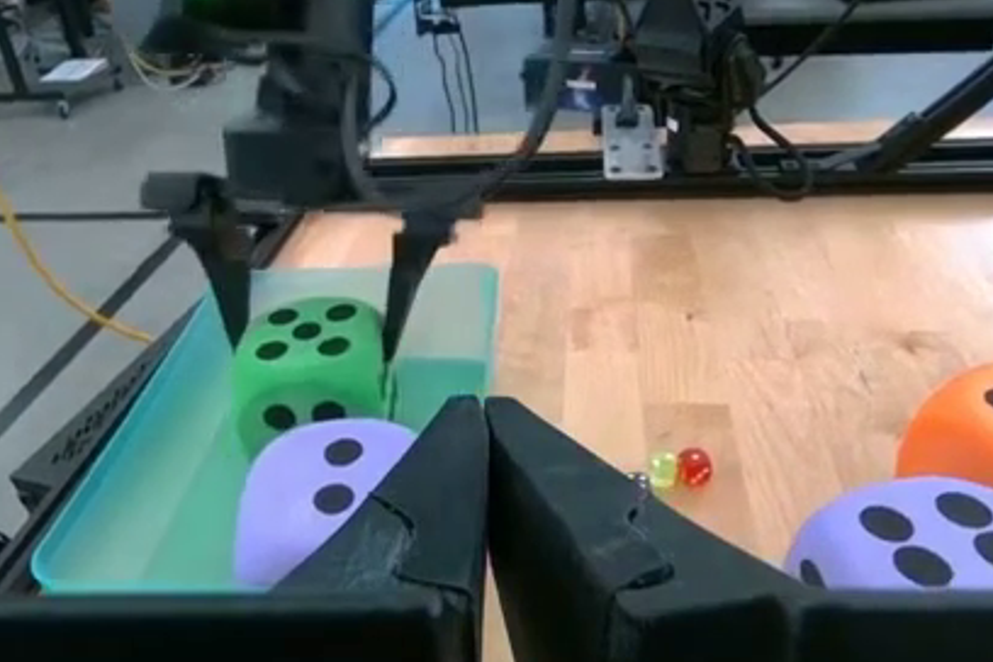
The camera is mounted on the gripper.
As a shutter curtain closes across the frame starting from the right, which is hidden last, the green die seen at [307, 376] or the purple die seen at [913, 534]? Answer: The green die
If the gripper moved left, as seen from its wrist camera, would that carry it toward the green die seen at [307, 376]? Answer: Yes
Assuming they are the same real size, which would fill less of this camera's frame, the green die seen at [307, 376] or the purple die seen at [913, 534]? Answer: The green die
If a portrait-mode effect kept the foreground crisp and blurred the background, which of the green die seen at [307, 376] or the purple die seen at [913, 534] would end up blurrier? Answer: The green die
